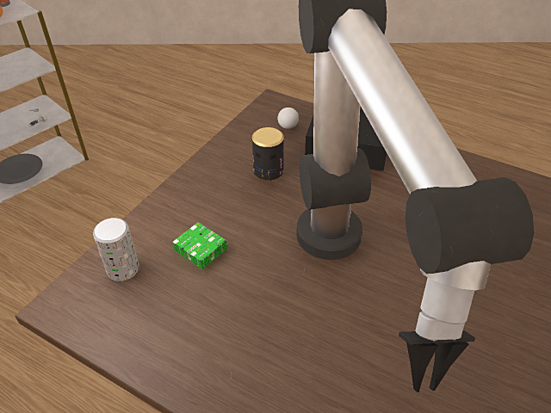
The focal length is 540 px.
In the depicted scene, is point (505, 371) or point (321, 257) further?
point (321, 257)

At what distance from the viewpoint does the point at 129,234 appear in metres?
1.034

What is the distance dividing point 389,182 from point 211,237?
456mm

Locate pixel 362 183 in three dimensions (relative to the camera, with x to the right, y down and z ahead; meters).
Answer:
(0.162, -0.043, 1.010)

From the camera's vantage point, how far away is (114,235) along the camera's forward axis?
101.0 centimetres

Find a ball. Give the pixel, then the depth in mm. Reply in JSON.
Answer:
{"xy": [287, 118], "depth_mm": 1414}

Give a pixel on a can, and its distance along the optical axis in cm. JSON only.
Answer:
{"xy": [116, 249], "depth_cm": 101.7}

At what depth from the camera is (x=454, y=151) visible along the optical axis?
0.691 meters

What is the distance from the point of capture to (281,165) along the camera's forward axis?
50.63 inches

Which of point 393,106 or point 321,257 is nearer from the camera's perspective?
point 393,106

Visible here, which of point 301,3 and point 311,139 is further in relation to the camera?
point 311,139

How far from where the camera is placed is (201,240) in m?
1.127

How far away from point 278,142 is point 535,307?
63.2 cm

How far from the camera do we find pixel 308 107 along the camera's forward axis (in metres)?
1.527

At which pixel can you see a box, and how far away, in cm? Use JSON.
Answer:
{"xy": [200, 245], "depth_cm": 111.7}

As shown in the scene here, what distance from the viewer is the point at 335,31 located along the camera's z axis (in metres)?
0.816

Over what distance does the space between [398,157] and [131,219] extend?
0.701 meters

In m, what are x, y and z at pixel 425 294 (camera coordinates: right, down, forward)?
(0.193, 0.113, 0.692)

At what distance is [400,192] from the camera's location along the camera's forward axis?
50.01 inches

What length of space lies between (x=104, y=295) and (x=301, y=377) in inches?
16.55
